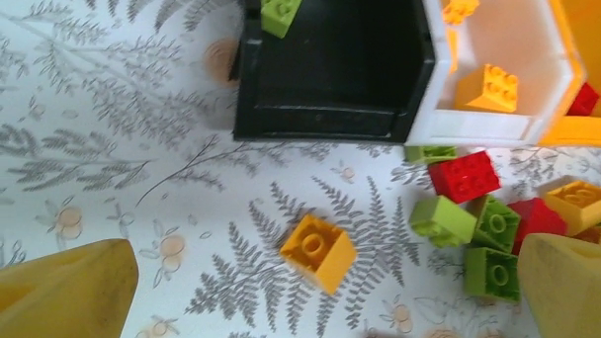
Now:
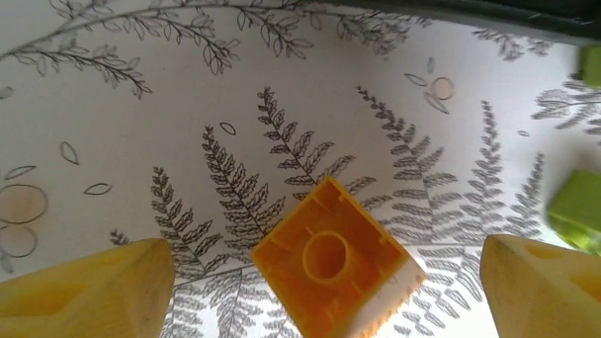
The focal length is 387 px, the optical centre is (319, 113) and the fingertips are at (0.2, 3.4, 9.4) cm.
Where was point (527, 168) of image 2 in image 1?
[394, 204]
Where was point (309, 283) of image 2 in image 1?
[305, 255]
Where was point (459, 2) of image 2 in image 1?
[344, 136]
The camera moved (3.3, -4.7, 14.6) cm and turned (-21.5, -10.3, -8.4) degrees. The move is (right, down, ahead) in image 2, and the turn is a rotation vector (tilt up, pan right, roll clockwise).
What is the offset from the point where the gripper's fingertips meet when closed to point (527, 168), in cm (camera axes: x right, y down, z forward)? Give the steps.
In image 1: (394, 204)
Lens distortion: small
Corrected for the turn = (394, 204) rotated by (21.5, 10.3, 8.4) degrees = (464, 73)
Parallax in y = 73 − 168 = -95 px
Pixels from centre = 73 − 113 = -40 px
Depth = (focal length × move down − pixels from centre × move ahead) / parallax = (387 × (-4.7) − (-40) × 14.6) / (-95) = (-1818.9 − (-584)) / (-95) = -1234.9 / (-95) = 13.0 cm
Right of the camera = (x − centre x) × depth / focal length = (527 − 319) × 13.0 / 387 = 7.0 cm
Down from the camera = (y − centre y) × depth / focal length = (168 − 113) × 13.0 / 387 = 1.8 cm
Offset = (right, down, depth) − fingertips = (7.0, 1.8, 13.0) − (0.2, 3.4, 9.4) = (6.8, -1.6, 3.6) cm
Between the fingers? no
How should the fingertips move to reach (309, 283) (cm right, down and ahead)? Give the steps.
In image 1: (305, 255)
Lens distortion: small
Corrected for the turn = (305, 255) rotated by (21.5, 10.3, 8.4) degrees = (365, 106)
Parallax in y = 106 − 283 = -177 px
Pixels from centre = 106 − 113 = -7 px
Depth = (focal length × move down − pixels from centre × move ahead) / parallax = (387 × (-4.7) − (-7) × 14.6) / (-177) = (-1818.9 − (-102.2)) / (-177) = -1716.7 / (-177) = 9.7 cm
Right of the camera = (x − centre x) × depth / focal length = (309 − 319) × 9.7 / 387 = -0.3 cm
Down from the camera = (y − centre y) × depth / focal length = (283 − 113) × 9.7 / 387 = 4.3 cm
Offset = (right, down, depth) − fingertips = (-0.3, 4.3, 9.7) − (0.2, 3.4, 9.4) = (-0.5, 0.9, 0.3) cm
Between the fingers? yes
